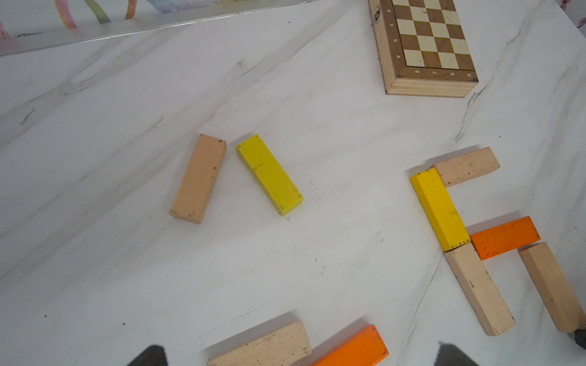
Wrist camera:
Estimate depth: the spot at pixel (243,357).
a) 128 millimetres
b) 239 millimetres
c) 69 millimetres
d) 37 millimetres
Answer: b)
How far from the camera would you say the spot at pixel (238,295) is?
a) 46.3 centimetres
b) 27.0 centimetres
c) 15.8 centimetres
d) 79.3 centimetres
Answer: b)
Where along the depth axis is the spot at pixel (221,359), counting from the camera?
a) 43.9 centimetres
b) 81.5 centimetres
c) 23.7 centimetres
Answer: c)
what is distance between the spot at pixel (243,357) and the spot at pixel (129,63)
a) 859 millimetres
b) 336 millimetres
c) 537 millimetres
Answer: b)
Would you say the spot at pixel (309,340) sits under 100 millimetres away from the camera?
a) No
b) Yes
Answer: a)
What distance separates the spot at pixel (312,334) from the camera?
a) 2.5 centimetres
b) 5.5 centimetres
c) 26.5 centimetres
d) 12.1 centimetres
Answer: c)
